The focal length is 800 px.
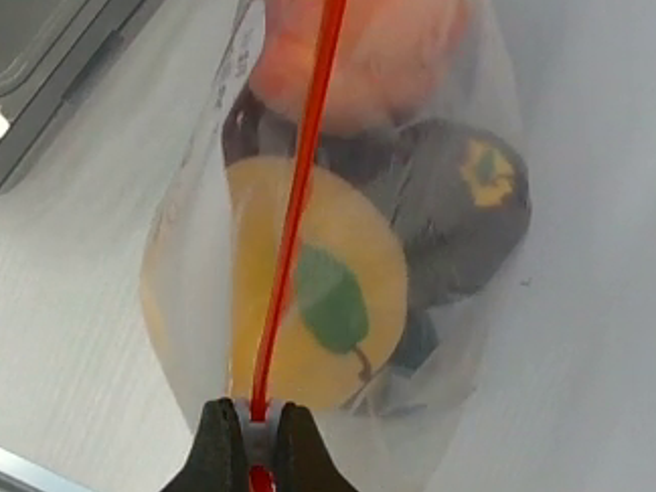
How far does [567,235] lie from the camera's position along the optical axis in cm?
40.5

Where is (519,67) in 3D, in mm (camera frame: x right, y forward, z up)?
(94, 409, 87)

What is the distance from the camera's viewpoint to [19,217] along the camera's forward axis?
0.397 meters

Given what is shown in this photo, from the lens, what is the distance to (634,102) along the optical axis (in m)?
0.410

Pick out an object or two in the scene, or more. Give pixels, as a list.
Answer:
- dark plum (458, 199)
- yellow fruit (302, 282)
- zipper (316, 128)

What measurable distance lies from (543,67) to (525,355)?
0.469 feet

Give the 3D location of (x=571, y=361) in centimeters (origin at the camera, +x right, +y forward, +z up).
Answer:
(12.2, 40.1, -5.8)

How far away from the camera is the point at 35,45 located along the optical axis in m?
0.400

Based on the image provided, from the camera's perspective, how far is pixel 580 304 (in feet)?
1.323

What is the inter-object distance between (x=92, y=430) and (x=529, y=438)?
222mm

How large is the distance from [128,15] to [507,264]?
227mm

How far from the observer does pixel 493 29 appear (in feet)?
1.316

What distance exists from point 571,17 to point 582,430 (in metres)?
0.205

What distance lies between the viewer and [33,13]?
15.75 inches

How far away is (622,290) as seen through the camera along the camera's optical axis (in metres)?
0.404
